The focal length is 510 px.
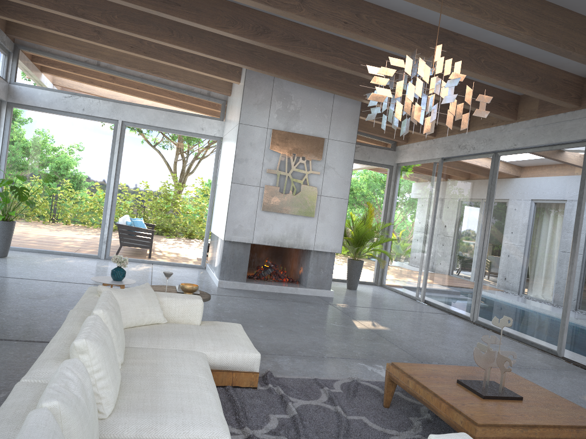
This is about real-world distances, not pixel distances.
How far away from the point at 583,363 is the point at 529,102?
3.60m

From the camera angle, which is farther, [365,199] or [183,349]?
[365,199]

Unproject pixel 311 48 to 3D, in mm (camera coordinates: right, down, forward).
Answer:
(235, -2231, 6606)

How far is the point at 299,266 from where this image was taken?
30.6 feet

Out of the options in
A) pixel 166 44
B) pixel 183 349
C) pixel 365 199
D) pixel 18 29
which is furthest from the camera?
pixel 365 199

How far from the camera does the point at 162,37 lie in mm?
7247

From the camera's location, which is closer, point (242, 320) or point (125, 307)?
point (125, 307)

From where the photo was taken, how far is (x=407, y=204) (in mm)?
10568

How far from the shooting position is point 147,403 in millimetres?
2551

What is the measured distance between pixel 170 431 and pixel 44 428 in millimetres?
964

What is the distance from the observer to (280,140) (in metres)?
8.34

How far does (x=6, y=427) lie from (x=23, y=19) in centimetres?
779

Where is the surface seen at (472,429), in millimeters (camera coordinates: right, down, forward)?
(983, 1148, 2771)

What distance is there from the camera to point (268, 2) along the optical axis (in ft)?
17.3

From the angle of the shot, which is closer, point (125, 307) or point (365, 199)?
point (125, 307)

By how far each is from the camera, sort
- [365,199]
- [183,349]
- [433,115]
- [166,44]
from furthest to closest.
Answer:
1. [365,199]
2. [166,44]
3. [183,349]
4. [433,115]

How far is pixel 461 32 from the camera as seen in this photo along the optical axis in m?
5.82

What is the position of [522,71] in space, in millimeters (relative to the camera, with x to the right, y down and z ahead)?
(2751, -1783, 6092)

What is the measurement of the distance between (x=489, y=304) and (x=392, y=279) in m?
3.11

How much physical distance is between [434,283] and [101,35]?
7098mm

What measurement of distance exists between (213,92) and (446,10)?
6.41 m

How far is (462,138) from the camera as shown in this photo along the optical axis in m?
8.77

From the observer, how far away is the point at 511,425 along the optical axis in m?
2.83
